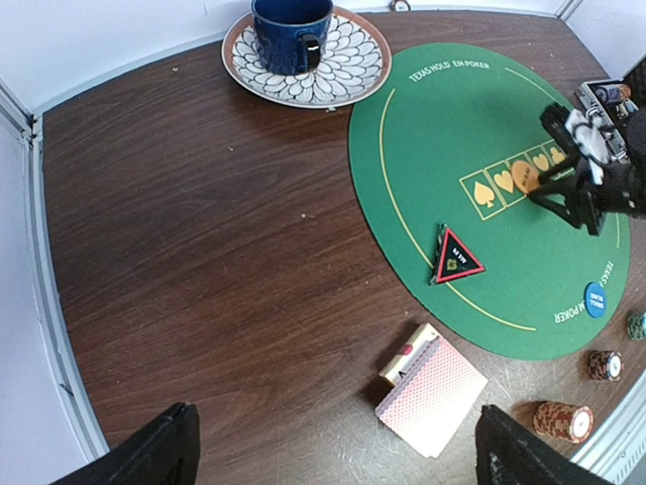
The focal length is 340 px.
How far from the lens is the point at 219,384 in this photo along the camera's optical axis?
0.282m

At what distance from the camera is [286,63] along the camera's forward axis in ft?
1.130

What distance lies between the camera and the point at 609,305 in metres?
0.367

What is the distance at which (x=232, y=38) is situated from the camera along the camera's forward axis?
1.153ft

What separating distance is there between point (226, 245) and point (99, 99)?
278 mm

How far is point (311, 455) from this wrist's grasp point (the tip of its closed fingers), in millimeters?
227

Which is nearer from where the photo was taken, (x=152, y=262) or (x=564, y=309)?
(x=152, y=262)

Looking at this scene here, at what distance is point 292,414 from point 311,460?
49mm

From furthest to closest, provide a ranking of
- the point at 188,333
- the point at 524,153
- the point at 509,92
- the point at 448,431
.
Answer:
the point at 509,92 > the point at 524,153 > the point at 188,333 > the point at 448,431

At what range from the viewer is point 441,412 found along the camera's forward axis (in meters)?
0.268

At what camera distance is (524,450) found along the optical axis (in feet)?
0.209

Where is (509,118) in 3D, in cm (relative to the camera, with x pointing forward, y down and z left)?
(42.2, -19.4, -25.8)

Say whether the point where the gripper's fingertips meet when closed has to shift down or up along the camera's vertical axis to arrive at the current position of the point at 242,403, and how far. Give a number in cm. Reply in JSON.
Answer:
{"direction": "down", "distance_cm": 8.3}

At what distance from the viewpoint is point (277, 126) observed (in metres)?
0.360

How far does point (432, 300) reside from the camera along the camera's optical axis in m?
0.331

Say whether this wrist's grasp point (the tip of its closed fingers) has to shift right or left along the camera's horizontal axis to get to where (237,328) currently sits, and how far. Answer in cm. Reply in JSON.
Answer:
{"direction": "left", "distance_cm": 8.7}

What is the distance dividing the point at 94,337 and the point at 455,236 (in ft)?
1.262

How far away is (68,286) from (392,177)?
14.52 inches

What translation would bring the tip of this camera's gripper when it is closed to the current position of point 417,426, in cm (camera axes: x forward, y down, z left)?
(16.9, 9.8, -7.3)

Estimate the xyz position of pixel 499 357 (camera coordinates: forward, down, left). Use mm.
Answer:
(327, 113, -182)

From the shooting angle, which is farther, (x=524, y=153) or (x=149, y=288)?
(x=524, y=153)

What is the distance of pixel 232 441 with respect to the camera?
269mm

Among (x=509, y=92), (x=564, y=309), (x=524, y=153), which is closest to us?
(x=564, y=309)

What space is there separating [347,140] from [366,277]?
155 mm

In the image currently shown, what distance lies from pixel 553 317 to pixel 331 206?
29.7 cm

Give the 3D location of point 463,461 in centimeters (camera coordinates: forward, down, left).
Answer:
(29.1, 21.7, -13.8)

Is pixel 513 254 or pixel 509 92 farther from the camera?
pixel 509 92
